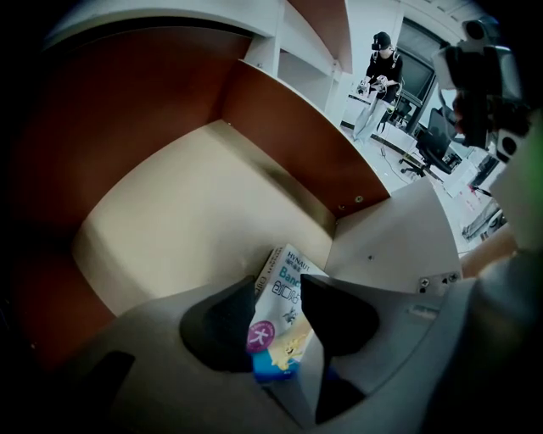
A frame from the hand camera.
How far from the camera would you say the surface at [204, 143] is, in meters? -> 0.15 meters, roughly.
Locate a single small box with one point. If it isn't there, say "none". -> [284, 318]
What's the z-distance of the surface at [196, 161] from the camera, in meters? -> About 0.14 meters.
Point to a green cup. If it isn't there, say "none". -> none
